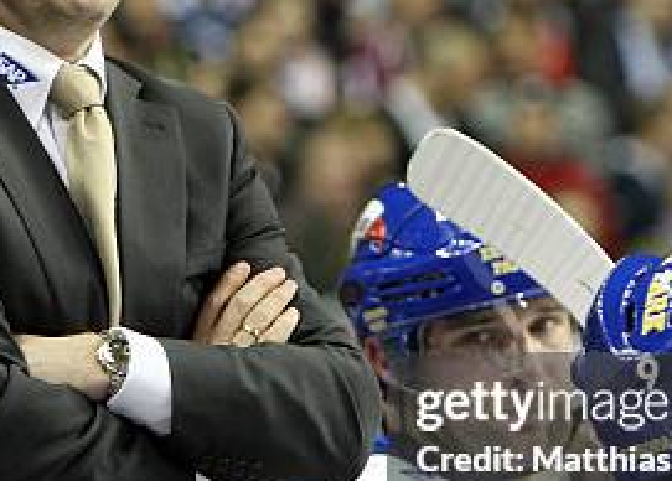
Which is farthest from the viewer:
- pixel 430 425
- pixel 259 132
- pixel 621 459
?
pixel 259 132

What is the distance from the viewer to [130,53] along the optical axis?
26.8 m

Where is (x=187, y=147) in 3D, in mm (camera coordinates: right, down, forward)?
(-197, -123, 7897)

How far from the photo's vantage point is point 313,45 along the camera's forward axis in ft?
96.0

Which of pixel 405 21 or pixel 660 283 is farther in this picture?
pixel 405 21

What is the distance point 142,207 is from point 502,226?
180 cm

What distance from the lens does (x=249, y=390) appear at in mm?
7437

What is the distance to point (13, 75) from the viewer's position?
7647mm

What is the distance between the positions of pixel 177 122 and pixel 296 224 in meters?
10.8

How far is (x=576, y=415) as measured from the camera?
7.70m

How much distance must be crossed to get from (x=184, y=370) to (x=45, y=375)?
0.18 metres

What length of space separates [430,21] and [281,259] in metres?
21.4

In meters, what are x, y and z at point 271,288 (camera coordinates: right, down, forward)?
(-0.08, 0.06, 7.76)

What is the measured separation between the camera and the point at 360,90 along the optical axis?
28.7 metres

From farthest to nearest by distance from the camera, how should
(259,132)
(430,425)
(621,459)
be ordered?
1. (259,132)
2. (430,425)
3. (621,459)

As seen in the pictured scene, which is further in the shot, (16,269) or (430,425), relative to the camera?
(430,425)

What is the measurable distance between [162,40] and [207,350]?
66.4 ft

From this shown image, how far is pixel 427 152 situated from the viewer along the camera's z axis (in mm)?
9183

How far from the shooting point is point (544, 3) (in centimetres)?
3019

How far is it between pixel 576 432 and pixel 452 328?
204 centimetres

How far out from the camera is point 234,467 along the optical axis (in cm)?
744

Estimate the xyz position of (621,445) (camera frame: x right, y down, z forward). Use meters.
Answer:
(0.35, 0.25, 7.26)

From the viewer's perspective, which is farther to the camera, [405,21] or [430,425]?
[405,21]
